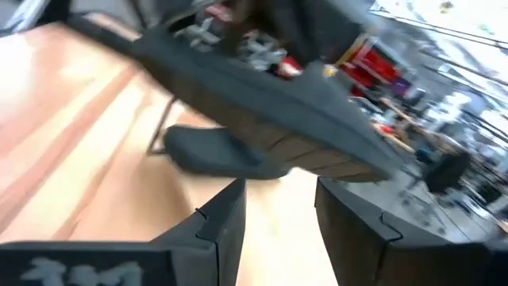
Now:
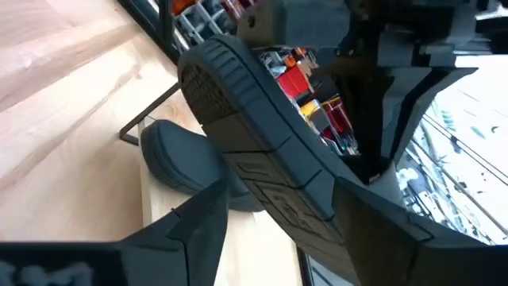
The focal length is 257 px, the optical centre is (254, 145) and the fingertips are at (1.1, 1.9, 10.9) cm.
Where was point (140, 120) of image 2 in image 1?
[157, 133]
